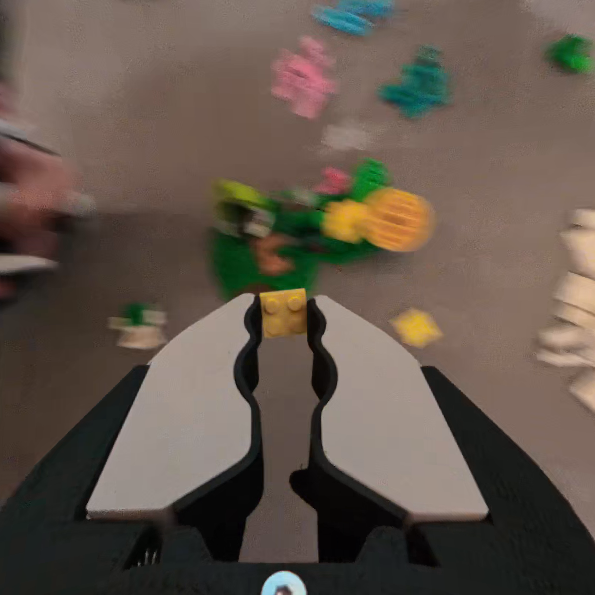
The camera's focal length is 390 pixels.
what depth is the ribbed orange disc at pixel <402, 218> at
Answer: Around 21.2 cm
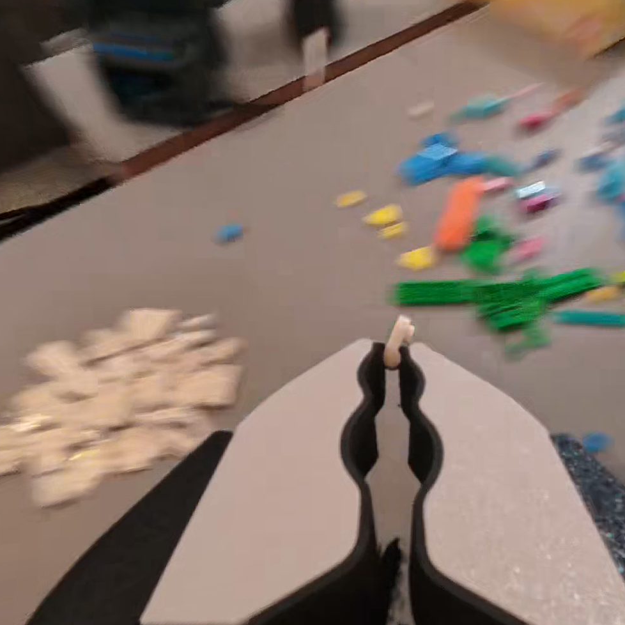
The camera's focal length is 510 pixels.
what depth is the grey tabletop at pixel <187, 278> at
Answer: Around 35.8 cm
